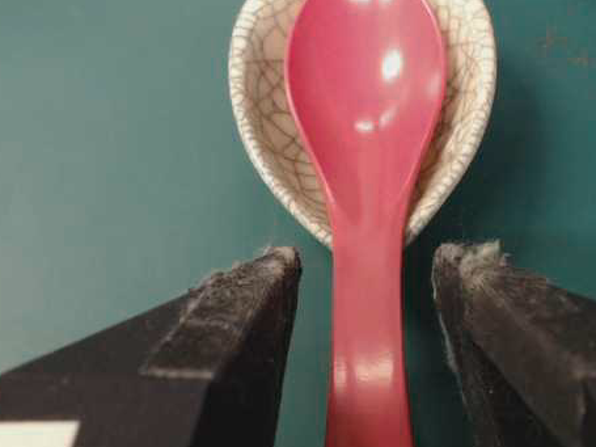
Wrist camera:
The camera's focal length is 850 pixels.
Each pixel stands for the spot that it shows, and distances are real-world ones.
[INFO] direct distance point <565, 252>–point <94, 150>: 4.8 in
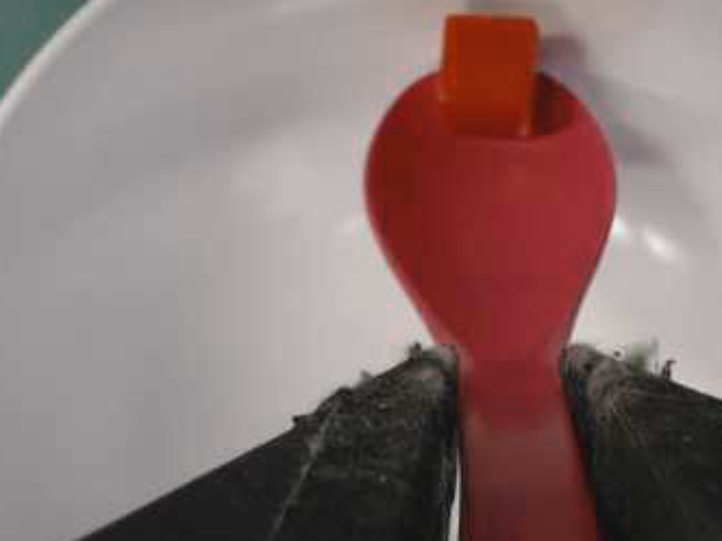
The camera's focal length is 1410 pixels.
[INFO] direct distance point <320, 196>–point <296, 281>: 0.6 in
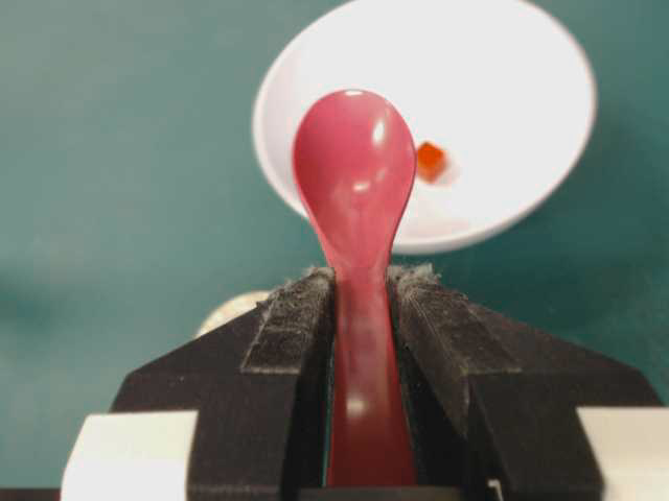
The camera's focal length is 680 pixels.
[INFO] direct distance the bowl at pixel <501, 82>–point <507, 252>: 3.5 in
